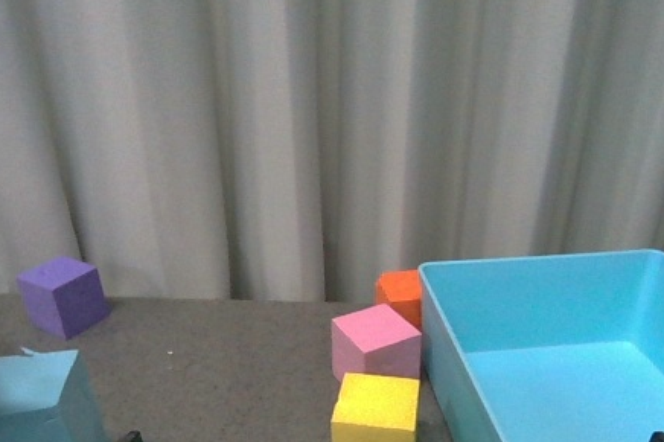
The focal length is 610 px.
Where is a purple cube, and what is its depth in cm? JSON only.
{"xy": [63, 296], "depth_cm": 61.8}
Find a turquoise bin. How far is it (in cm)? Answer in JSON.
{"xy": [567, 357], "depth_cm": 59.6}
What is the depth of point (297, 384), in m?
0.565
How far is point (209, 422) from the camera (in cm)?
52.1
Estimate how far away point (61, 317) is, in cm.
62.4
